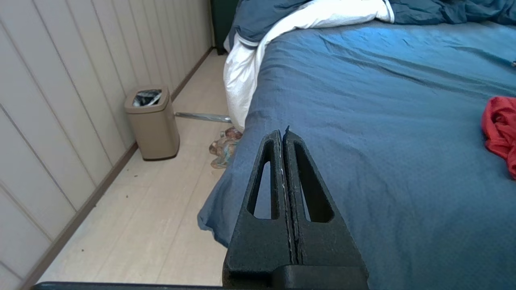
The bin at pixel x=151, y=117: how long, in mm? It's 295 millimetres long.
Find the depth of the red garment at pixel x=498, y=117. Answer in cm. Estimated at 40 centimetres.
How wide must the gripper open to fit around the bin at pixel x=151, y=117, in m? The bin at pixel x=151, y=117: about 0.16 metres.
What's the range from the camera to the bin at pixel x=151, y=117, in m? Maybe 0.95 metres.
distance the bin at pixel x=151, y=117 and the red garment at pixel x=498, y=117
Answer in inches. Roughly 37 inches.
